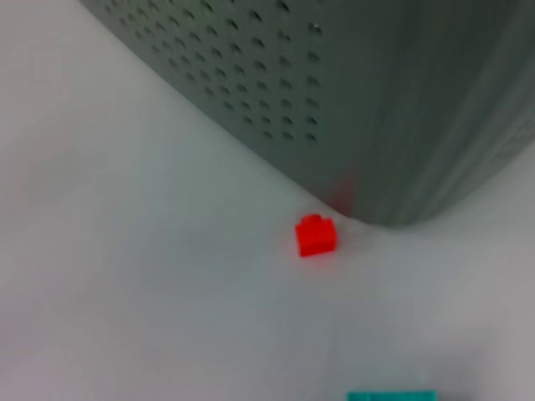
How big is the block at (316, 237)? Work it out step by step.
Physical span ≈ 1.9 cm
Edge pixels: (312, 214), (319, 254)
Span in the image = √((319 - 312)² + (254 - 214)²) = 41 px
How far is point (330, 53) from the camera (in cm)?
12.5
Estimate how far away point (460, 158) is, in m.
0.16
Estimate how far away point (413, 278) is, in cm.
22.0
